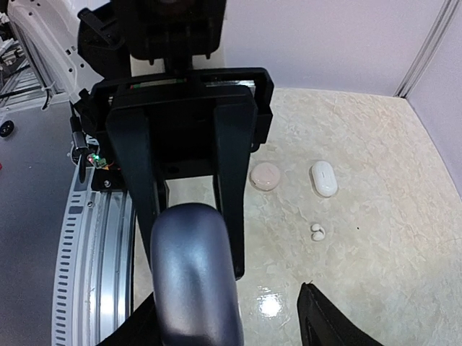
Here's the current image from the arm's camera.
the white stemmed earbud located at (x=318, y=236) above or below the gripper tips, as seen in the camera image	Above.
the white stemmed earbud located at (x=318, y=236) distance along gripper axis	21.7 centimetres.
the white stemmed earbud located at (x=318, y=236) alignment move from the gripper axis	13.3 centimetres right, 15.0 centimetres down.
